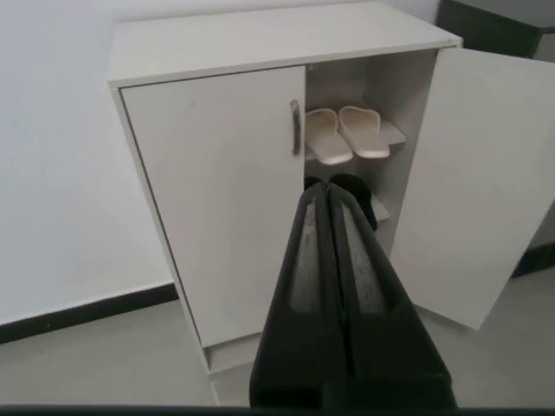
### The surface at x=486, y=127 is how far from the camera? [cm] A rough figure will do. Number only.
58

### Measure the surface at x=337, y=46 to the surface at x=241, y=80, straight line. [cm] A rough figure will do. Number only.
14

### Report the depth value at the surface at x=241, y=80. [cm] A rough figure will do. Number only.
48

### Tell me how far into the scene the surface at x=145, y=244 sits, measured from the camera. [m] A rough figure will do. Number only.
0.95

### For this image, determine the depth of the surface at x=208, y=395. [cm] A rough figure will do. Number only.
90

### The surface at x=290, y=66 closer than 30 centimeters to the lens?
no

